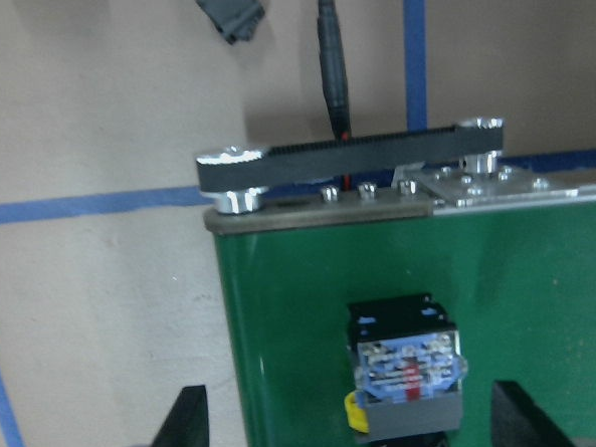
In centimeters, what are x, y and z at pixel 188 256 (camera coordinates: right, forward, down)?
(-5.7, 24.2, 1.7)

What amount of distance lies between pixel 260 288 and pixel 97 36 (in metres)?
0.138

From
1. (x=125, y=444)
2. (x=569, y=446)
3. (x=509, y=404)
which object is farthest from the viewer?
(x=125, y=444)

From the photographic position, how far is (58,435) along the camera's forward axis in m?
0.272

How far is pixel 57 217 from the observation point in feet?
0.769

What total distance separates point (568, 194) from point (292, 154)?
0.327ft

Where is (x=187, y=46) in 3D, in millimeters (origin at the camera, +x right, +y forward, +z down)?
(-50, 213, -80)

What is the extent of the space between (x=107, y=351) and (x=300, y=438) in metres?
0.126

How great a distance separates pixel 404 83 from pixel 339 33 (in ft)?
0.127

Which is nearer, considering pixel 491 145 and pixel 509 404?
pixel 509 404

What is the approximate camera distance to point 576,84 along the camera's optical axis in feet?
0.729

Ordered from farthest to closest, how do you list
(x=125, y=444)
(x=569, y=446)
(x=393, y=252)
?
(x=125, y=444)
(x=393, y=252)
(x=569, y=446)

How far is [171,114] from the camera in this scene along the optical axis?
221 millimetres

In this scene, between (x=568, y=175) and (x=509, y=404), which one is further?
(x=568, y=175)

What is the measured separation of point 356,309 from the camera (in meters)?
0.170

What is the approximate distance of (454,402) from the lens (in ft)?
0.530

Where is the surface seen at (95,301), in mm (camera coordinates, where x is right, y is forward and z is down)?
(-106, 248, 41)

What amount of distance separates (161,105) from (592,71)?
206 mm

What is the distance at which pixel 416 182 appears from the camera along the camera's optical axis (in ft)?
0.574

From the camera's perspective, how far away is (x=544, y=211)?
0.164 m

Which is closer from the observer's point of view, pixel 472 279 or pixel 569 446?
pixel 569 446

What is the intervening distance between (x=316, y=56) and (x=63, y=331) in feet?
0.636

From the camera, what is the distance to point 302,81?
0.715ft
